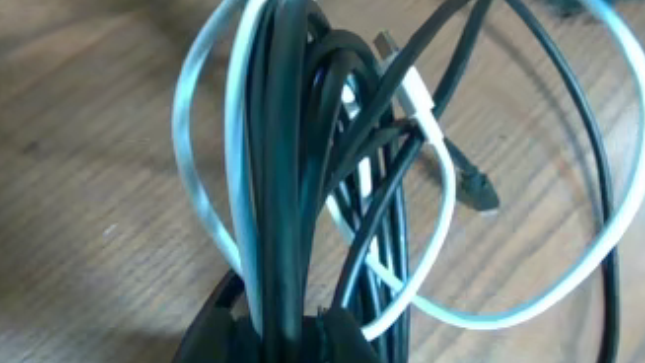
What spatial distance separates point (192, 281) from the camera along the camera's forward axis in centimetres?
21.0

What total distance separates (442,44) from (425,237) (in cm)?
8.5

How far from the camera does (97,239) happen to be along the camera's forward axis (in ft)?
0.65

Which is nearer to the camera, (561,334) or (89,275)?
(89,275)

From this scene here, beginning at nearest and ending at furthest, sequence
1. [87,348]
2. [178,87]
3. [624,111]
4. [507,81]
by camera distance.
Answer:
[87,348] → [178,87] → [507,81] → [624,111]

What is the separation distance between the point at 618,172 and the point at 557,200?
43mm

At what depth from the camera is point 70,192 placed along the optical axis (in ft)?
0.65

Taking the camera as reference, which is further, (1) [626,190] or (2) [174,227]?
(1) [626,190]

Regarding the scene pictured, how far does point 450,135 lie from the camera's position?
0.882ft

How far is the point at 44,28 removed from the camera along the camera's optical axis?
20.3 cm

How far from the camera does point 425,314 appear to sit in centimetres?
24.6

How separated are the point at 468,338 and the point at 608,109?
5.46 inches

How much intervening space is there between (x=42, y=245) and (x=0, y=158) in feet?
0.10

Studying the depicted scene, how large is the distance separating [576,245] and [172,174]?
7.00 inches

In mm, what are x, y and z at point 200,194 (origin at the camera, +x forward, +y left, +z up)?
(214, 41, -4)

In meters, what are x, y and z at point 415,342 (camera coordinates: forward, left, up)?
(0.241, -0.033, -0.057)

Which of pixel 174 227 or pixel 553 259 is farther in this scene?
pixel 553 259

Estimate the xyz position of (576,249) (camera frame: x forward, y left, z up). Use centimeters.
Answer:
(28.7, -10.9, -2.8)

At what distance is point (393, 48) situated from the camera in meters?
0.26

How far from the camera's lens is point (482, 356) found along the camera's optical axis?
254 mm

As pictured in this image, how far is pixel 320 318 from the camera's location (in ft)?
0.30

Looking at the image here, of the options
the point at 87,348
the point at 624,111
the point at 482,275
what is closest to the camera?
the point at 87,348

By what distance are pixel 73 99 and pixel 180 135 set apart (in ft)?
0.12
